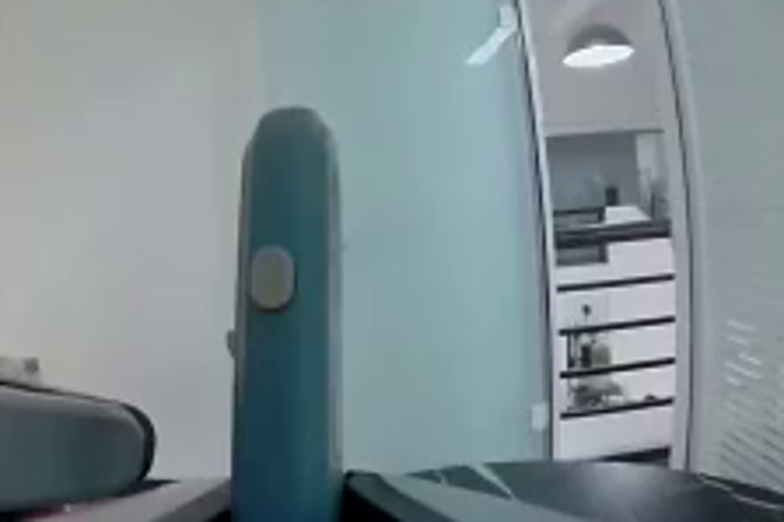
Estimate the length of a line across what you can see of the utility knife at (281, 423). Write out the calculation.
Physical size ≈ 1.9 cm
Edge pixels: (232, 423), (341, 423)
Size in the image = 341 − 232 = 109 px
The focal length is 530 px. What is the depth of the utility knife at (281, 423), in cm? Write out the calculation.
Depth = focal length × physical size / size in the image = 530 × 1.9 / 109 = 9.2 cm
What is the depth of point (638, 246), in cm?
212.6
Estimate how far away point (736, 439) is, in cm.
67.6
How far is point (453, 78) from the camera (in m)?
1.84
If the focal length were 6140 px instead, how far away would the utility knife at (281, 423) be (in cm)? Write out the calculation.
Depth = focal length × physical size / size in the image = 6140 × 1.9 / 109 = 107.0 cm
